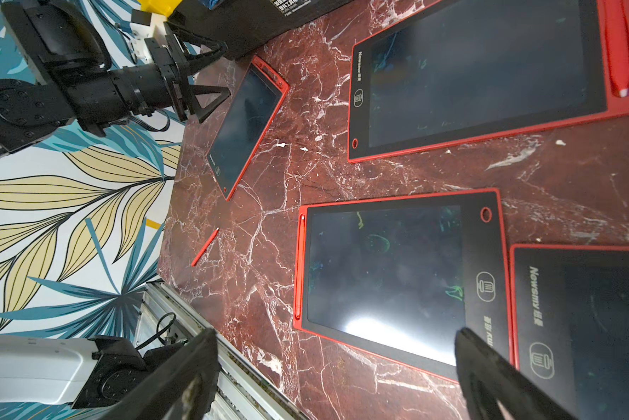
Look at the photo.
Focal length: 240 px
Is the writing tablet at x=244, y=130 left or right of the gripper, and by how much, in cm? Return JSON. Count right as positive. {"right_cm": -16.6}
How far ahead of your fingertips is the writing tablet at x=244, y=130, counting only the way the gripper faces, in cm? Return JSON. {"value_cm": 38.1}
